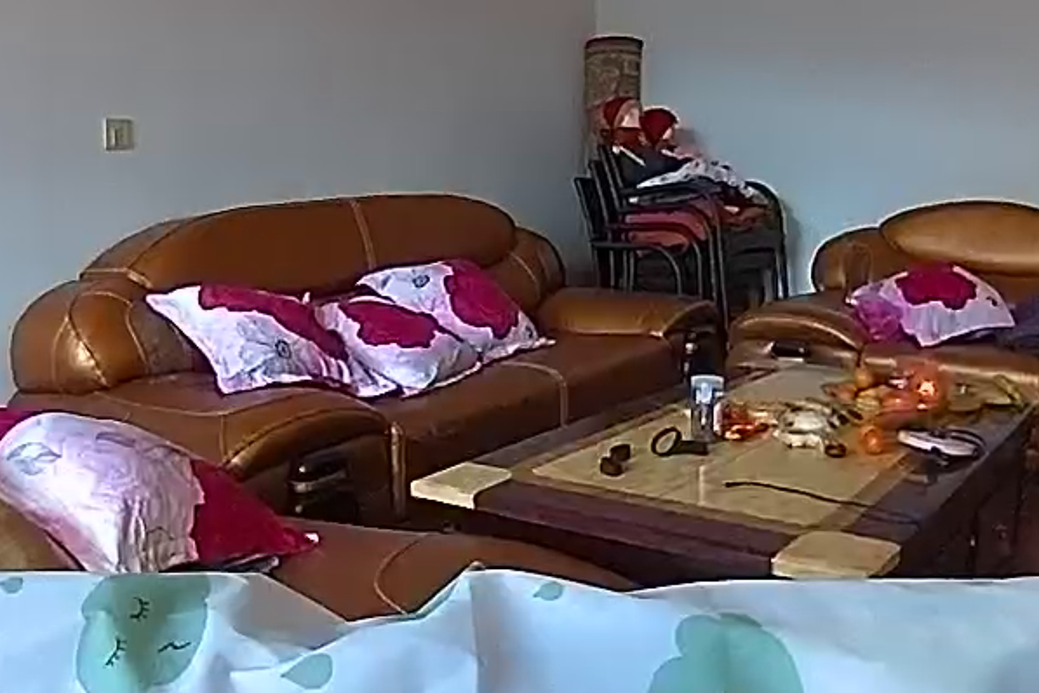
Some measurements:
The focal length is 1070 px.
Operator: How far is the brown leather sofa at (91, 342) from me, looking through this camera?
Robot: 2.383 metres
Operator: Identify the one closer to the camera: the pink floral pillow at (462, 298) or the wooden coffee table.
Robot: the wooden coffee table
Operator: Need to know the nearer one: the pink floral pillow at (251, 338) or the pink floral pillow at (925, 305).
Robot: the pink floral pillow at (251, 338)
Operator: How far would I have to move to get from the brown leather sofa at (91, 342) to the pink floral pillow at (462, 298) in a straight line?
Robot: 1.126 metres
